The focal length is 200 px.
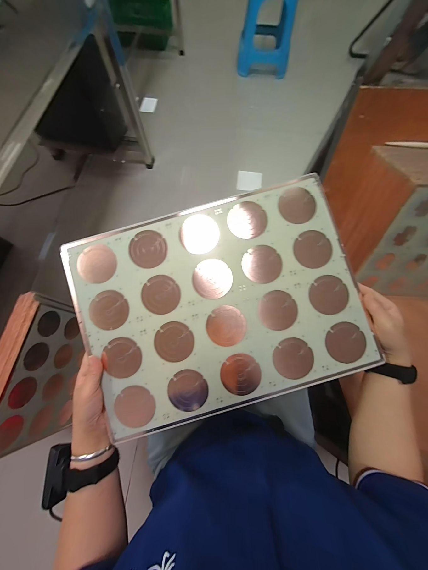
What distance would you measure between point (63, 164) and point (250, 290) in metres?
1.514

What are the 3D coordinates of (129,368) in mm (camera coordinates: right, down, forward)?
(-135, 134, 323)

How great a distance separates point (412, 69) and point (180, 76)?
167.6 centimetres

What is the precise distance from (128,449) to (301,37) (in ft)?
7.820

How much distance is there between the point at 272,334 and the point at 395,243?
460mm

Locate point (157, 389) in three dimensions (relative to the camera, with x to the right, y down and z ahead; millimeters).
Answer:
(-91, 167, 323)

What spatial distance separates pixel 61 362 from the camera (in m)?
0.564

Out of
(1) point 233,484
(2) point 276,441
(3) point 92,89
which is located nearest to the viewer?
(1) point 233,484

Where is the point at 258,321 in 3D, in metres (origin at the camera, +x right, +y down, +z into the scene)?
(0.073, 0.060, 0.330)

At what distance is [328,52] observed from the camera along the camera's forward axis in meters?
1.242

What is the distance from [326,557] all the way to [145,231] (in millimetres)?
427

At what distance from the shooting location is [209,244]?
1.108 feet

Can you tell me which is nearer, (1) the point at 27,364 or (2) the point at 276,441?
(2) the point at 276,441

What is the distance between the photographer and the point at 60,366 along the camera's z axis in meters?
0.562

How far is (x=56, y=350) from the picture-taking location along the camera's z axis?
21.47 inches

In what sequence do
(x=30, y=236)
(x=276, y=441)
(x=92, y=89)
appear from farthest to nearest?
(x=30, y=236) > (x=92, y=89) > (x=276, y=441)

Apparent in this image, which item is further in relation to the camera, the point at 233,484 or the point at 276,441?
the point at 276,441

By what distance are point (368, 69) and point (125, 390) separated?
77.4 cm

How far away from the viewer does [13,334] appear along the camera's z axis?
1.479ft

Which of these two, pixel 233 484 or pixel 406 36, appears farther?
pixel 406 36

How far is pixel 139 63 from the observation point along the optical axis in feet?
4.847

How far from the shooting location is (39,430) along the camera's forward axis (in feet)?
1.693

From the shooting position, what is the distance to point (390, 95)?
42.0 cm
